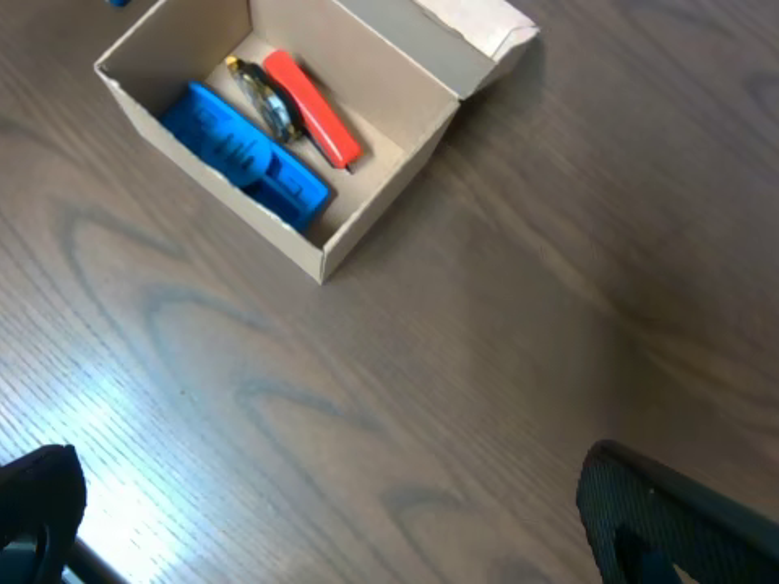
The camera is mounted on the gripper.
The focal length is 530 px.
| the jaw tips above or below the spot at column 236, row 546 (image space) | above |
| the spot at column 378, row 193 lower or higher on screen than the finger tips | higher |
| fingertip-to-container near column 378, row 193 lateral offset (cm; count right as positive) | 3.1 |
